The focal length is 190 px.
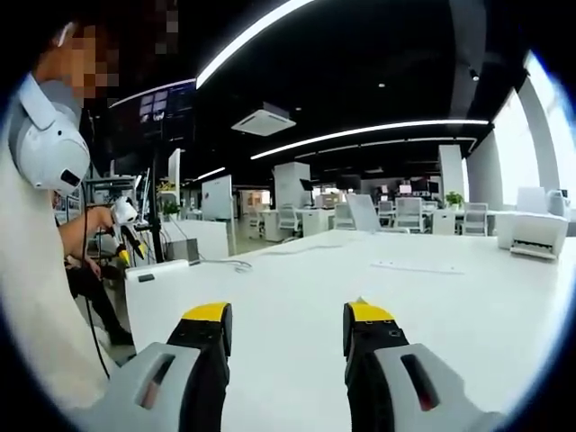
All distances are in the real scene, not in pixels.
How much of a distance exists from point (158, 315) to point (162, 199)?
11.249 feet

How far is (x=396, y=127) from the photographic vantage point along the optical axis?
3.627 metres

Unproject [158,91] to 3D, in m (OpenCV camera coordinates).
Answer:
(-0.661, -0.658, 0.639)

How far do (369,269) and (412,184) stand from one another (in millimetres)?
5475

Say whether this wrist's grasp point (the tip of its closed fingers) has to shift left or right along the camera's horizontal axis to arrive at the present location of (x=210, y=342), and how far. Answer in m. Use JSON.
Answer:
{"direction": "left", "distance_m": 0.047}

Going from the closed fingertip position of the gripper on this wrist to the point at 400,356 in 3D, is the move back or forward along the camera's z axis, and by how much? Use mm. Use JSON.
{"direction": "back", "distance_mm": 83}

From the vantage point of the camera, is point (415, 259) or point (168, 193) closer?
point (415, 259)

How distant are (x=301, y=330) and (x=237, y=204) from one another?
5.043 metres

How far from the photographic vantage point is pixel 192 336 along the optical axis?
0.071 metres

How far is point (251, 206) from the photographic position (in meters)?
5.215

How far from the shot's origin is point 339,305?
31.2 centimetres

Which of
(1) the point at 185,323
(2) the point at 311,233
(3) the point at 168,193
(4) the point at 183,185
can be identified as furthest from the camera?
(4) the point at 183,185

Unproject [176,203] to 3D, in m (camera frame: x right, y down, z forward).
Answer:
(-1.962, -0.268, 2.962)

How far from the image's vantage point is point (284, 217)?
4.286 meters

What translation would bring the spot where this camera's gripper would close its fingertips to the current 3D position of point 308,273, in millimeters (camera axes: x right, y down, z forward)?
(45, 90, 365)

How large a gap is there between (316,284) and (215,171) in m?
5.198

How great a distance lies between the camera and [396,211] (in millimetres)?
2756

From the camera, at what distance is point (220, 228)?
2.090 metres

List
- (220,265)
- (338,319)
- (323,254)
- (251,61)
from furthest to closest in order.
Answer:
(251,61)
(323,254)
(220,265)
(338,319)

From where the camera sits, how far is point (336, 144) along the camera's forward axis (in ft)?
15.684

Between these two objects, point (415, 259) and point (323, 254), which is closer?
point (415, 259)

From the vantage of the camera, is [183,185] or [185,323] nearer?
[185,323]

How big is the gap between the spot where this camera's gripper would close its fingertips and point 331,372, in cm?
12.5

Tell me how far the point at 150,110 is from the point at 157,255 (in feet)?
2.582

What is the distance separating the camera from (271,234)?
4.635 metres

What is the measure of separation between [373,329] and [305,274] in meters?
0.430

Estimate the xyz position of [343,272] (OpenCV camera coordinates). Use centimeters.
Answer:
(15.1, 14.4, 48.4)
